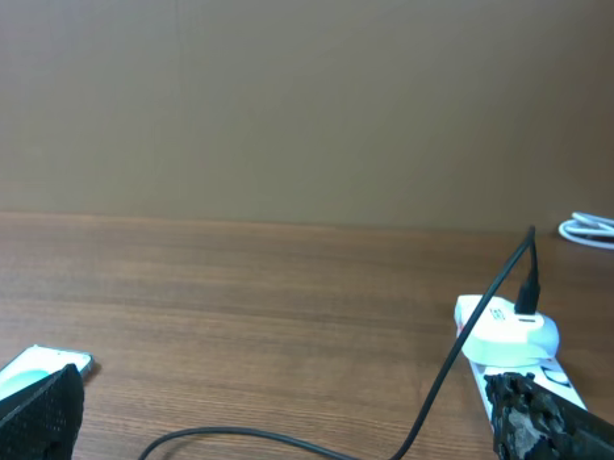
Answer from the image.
Left or right: which way must the jaws travel to line up with the phone?
The answer is left.

Along the approach vector, what's the offset from the TCP to the phone, in cm? Round it.
Approximately 21 cm.

